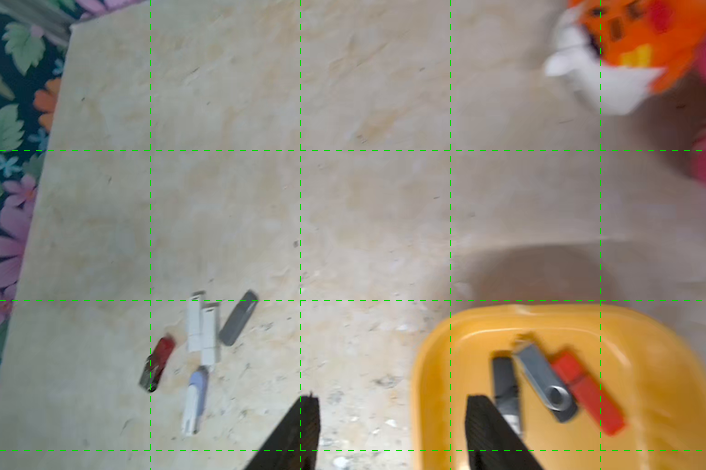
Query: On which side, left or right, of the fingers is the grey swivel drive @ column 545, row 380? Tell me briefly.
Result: Pretty sure it's right.
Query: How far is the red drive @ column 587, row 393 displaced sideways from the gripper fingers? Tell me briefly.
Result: About 14.7 cm to the right, I think.
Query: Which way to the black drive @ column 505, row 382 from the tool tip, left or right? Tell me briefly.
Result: Right.
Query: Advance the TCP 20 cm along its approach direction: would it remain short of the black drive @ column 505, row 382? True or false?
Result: False
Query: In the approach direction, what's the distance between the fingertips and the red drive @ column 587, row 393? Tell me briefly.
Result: 8.9 cm more.
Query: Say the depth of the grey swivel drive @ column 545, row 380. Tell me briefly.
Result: The grey swivel drive @ column 545, row 380 sits about 22.5 cm away.
